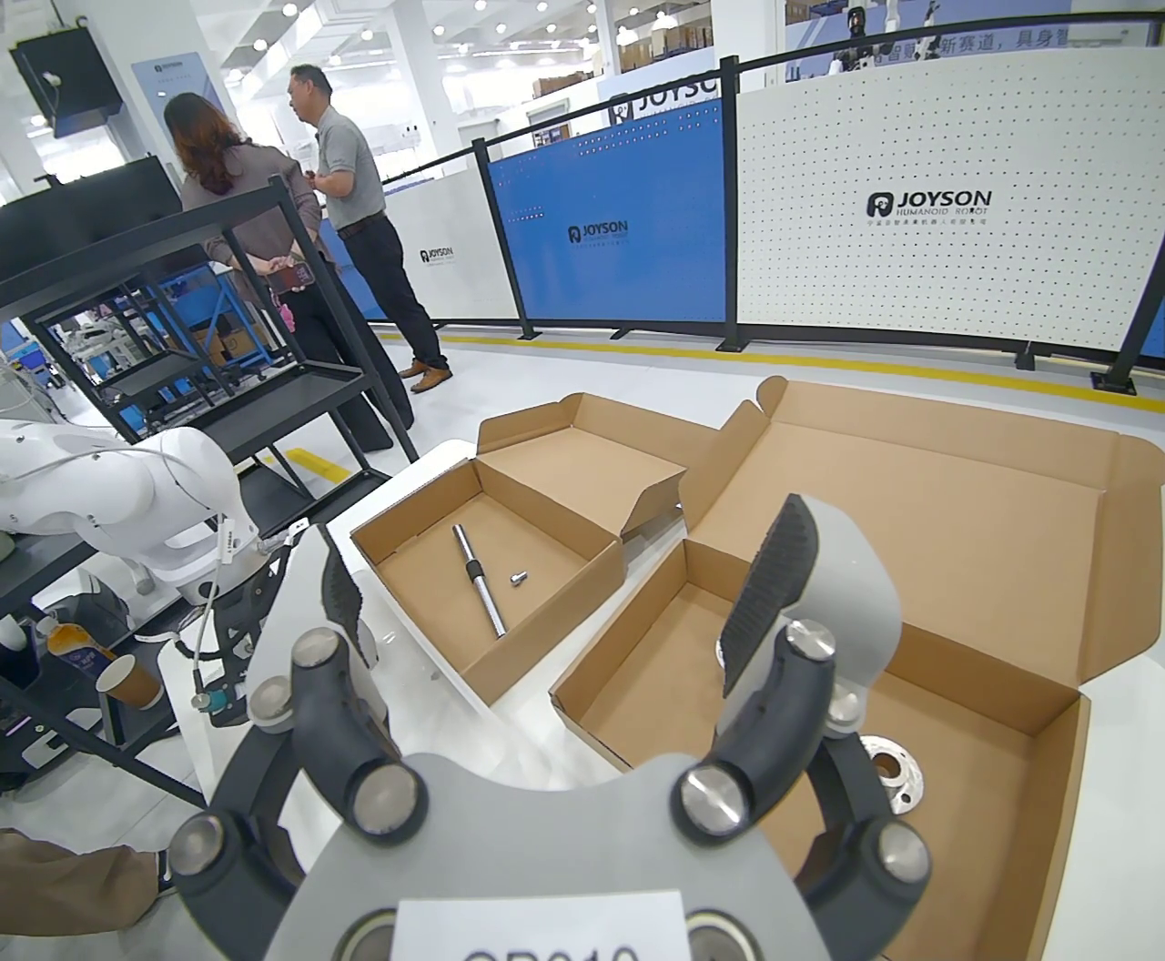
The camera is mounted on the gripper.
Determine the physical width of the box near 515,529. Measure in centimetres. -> Somewhere near 21.6 cm.
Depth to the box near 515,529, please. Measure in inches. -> Looks like 23.7 in.
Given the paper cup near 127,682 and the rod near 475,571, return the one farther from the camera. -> Probably the paper cup.
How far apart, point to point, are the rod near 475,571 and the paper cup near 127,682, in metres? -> Roughly 0.623 m in a straight line.
